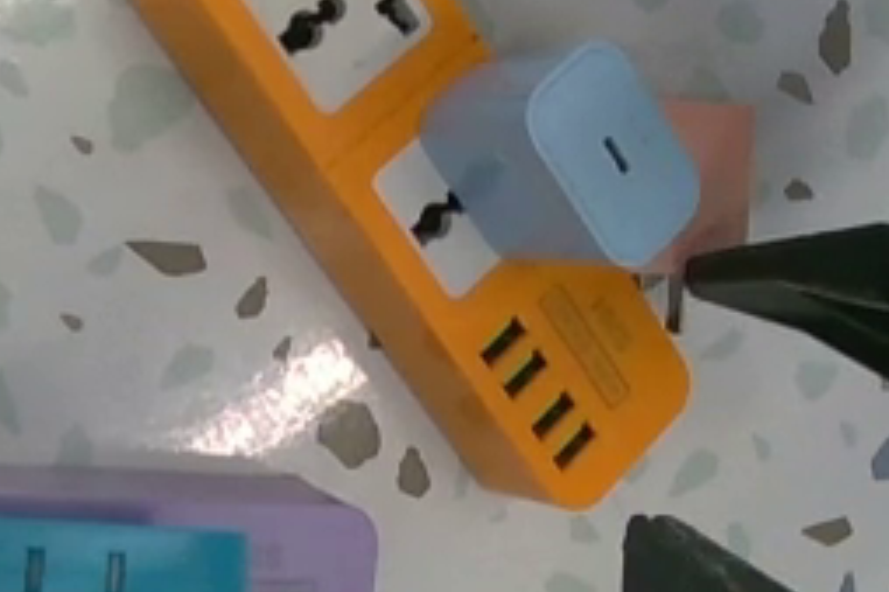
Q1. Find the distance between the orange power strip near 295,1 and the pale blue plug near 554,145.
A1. ~6.2 cm

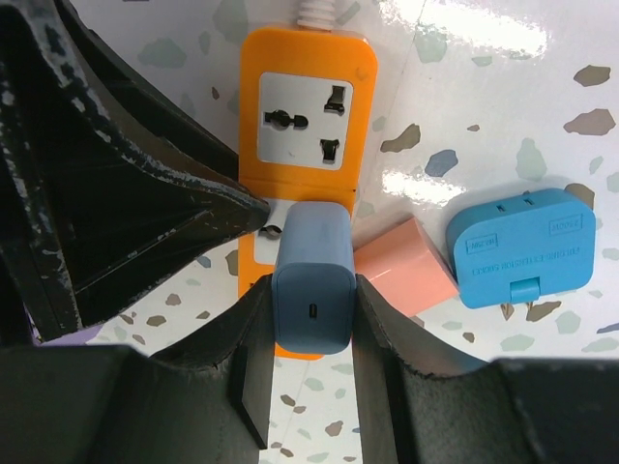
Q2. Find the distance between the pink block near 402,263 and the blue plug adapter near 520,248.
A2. ~5.8 cm

